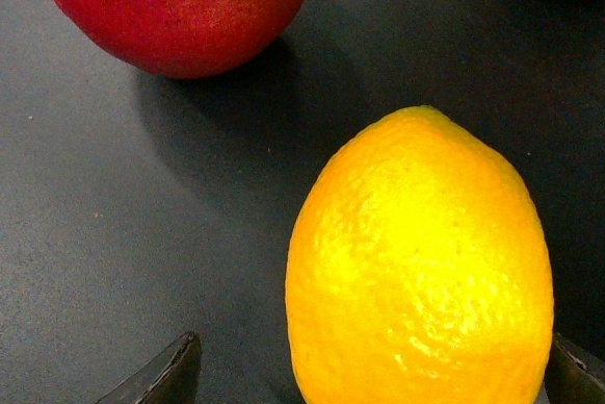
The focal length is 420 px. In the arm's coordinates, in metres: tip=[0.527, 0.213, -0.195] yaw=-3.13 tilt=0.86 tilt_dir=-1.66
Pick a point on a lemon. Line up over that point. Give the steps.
Lemon: at (421, 301)
Spot straight below the gripper: (365, 348)
Offset right in the picture ≈ 0.005 m
Offset up in the picture ≈ 0.006 m
Picture right, in the arm's axes = (cos(yaw), sin(yaw)) = (cos(-3.13), sin(-3.13)) = (-1.000, -0.012)
Picture up, in the arm's axes = (-sin(yaw), cos(yaw)) = (0.012, -1.000)
Move = offset right * picture right + offset up * picture up = 0.005 * (-1.000, -0.012) + 0.006 * (0.012, -1.000) = (-0.005, -0.006) m
Target = tip + move = (0.527, 0.213) + (-0.005, -0.006) = (0.522, 0.207) m
Length of the move = sqrt((-0.005)^2 + (-0.006)^2) = 0.008 m
Lined up already (within 0.02 m)? 0.008 < 0.02, so yes
